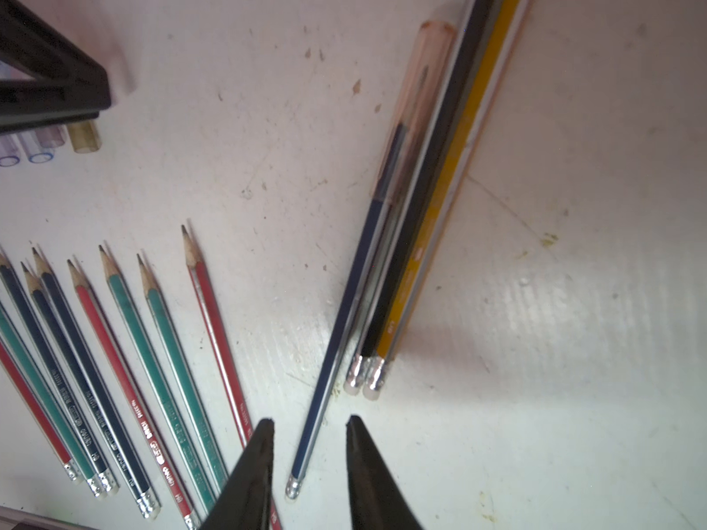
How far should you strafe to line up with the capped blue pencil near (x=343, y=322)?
Maybe 1.1 cm right.
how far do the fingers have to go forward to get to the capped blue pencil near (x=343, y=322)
3.5 cm or so.
